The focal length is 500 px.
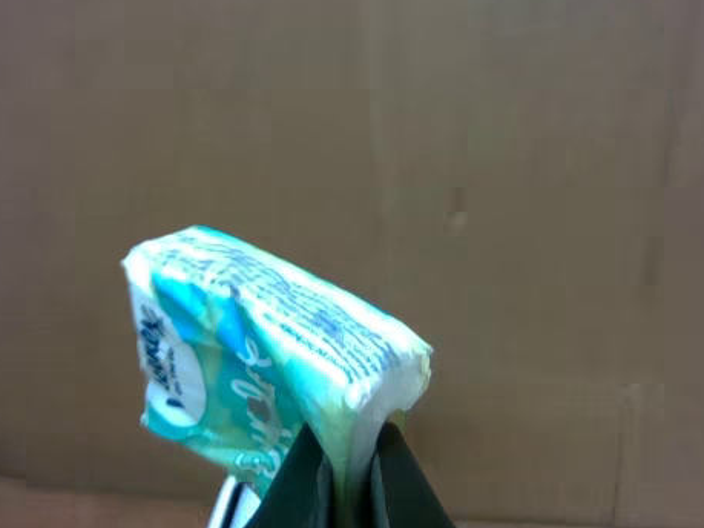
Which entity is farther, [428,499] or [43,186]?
[43,186]

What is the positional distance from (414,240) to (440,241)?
0.55 inches

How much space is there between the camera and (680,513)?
12.25 inches

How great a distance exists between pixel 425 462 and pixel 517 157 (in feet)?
0.693

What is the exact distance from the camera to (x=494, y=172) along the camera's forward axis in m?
0.242

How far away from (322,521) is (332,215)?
212 mm

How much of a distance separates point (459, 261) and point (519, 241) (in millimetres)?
33

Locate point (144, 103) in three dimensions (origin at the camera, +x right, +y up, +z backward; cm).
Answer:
(-10.9, 8.5, -26.5)

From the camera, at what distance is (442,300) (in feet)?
0.917

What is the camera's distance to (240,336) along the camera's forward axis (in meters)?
0.093

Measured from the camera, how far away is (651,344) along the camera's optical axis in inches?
10.56

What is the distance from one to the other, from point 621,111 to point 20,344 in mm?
408

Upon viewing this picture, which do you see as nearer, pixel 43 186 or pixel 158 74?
pixel 158 74

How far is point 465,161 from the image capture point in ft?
0.794

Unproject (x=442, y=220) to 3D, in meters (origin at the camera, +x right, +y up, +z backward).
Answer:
(0.047, 0.023, -0.258)

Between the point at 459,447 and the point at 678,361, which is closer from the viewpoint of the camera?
the point at 678,361

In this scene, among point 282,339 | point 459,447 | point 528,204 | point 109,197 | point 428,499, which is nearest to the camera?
point 428,499

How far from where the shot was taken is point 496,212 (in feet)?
0.823

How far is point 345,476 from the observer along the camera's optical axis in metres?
0.079

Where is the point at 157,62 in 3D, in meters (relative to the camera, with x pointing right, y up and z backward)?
(-0.099, 0.102, -0.254)

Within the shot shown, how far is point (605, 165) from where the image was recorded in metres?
0.231

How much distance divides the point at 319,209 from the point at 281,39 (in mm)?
86

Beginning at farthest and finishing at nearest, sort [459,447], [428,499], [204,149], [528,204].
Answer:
1. [459,447]
2. [204,149]
3. [528,204]
4. [428,499]
